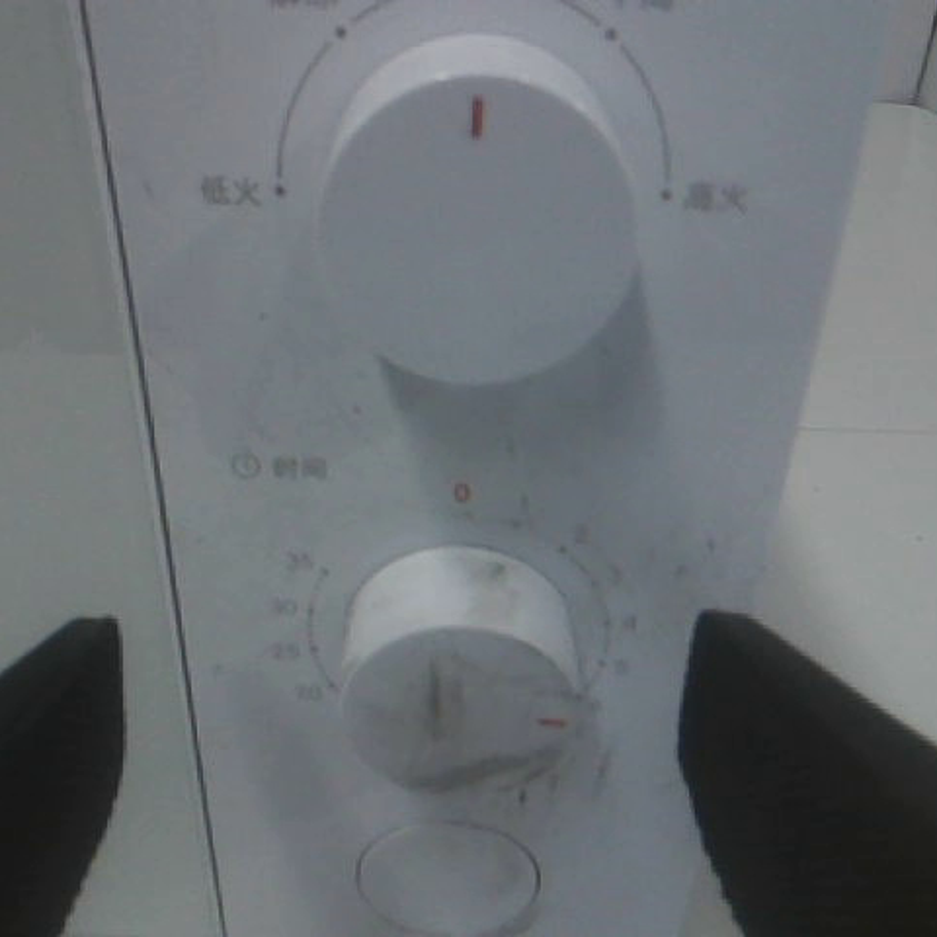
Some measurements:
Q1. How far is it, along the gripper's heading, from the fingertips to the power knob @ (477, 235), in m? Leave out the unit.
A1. 0.007

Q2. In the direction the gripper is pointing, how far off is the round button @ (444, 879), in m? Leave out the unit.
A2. 0.046

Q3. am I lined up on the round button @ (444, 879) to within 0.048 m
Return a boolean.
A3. False

